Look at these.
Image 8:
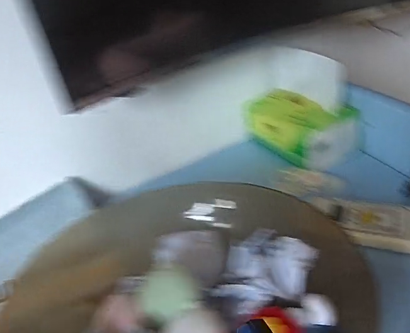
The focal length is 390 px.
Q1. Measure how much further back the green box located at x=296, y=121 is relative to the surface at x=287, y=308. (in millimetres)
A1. Around 205 millimetres

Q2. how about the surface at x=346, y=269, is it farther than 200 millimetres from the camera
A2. Yes

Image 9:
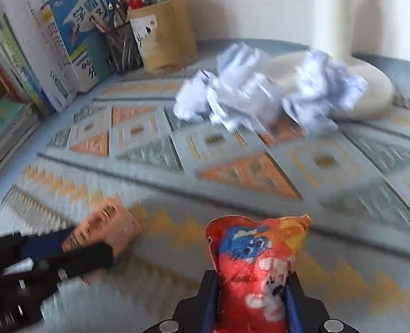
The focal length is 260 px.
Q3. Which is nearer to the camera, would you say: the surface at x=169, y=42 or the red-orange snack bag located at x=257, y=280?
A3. The red-orange snack bag located at x=257, y=280

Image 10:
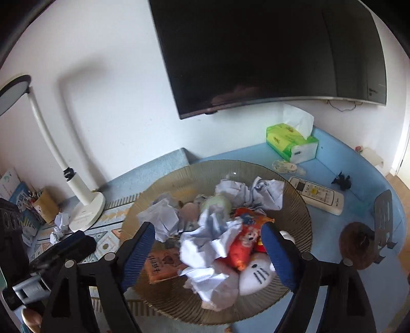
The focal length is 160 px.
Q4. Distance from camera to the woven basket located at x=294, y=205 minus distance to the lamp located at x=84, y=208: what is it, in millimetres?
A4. Around -160 millimetres

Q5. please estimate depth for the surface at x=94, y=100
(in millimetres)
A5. Around 298 millimetres

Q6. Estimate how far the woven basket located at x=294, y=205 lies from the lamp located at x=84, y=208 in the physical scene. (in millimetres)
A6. Around 506 millimetres

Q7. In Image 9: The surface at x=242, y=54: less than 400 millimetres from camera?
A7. Yes

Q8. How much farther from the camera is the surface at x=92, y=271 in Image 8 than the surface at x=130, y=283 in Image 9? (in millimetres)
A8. 174 millimetres

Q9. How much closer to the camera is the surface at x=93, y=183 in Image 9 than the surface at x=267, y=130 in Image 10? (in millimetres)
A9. 180 millimetres

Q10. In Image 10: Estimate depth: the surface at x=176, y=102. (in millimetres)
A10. Around 275 millimetres

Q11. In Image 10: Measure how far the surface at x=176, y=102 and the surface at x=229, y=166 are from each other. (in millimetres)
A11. Around 163 millimetres

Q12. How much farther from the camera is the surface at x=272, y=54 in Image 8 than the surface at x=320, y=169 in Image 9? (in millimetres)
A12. 347 millimetres

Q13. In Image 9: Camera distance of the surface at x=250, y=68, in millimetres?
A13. Around 208 millimetres

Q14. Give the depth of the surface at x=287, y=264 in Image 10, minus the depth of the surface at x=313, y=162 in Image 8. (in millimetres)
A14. -388 millimetres

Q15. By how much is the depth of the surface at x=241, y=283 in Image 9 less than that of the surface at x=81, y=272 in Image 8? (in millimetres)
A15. 224 millimetres

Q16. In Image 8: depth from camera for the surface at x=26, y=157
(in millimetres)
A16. Around 427 millimetres

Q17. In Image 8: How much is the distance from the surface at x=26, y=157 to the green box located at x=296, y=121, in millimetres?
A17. Around 325 millimetres

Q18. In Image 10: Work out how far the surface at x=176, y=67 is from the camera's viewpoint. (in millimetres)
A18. Around 233 millimetres

